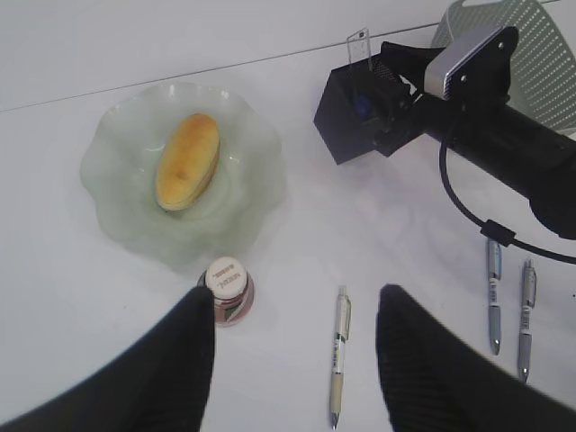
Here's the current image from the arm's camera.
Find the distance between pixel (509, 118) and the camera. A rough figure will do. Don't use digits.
Thirty-six centimetres

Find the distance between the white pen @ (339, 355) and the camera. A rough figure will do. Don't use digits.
Forty-nine centimetres

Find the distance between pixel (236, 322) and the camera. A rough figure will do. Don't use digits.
Forty-six centimetres

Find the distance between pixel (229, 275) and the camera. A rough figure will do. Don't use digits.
Thirty-four centimetres

